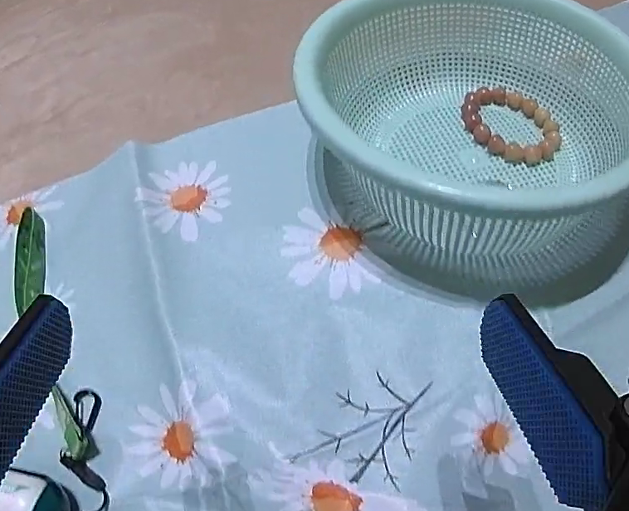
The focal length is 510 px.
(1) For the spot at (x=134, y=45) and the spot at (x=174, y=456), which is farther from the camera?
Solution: spot at (x=134, y=45)
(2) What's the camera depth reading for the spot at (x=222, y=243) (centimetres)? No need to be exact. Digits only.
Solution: 28
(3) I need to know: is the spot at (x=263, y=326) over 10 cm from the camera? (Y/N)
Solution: Y
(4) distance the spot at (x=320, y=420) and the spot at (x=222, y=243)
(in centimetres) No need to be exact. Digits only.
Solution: 11
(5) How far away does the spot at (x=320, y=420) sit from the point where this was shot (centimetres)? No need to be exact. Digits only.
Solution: 22
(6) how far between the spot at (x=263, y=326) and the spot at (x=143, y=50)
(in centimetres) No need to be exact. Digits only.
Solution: 31
